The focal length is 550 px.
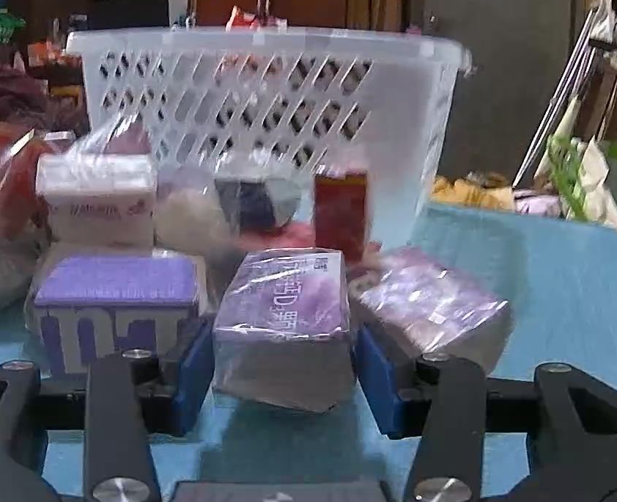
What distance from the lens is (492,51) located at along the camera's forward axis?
8.063 feet

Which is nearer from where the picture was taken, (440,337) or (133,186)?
(440,337)

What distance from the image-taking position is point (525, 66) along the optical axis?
8.005ft

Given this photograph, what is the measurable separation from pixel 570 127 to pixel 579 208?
1108mm

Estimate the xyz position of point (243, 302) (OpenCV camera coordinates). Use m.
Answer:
(-0.016, 0.013, 0.135)

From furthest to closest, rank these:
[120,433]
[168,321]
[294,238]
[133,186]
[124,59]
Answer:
[124,59]
[294,238]
[133,186]
[168,321]
[120,433]

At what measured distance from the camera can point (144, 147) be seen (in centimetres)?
26.0

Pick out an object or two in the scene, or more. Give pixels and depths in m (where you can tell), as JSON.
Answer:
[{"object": "purple-topped carton", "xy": [117, 310], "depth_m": 0.167}, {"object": "white lattice plastic basket", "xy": [271, 92], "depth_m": 0.310}, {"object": "purple film-wrapped box", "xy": [286, 314]}]

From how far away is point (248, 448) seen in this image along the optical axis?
163 millimetres

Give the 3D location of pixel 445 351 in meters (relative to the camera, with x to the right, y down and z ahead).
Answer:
(0.045, 0.033, 0.175)

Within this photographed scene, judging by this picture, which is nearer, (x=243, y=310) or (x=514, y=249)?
(x=243, y=310)

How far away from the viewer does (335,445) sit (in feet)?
0.544

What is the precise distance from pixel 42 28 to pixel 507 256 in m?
3.335

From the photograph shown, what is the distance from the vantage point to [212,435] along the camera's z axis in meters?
0.166

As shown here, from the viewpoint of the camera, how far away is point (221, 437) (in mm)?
166

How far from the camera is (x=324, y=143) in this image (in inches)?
12.29

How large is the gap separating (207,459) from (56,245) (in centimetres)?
11.8

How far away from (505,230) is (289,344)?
30.1 centimetres
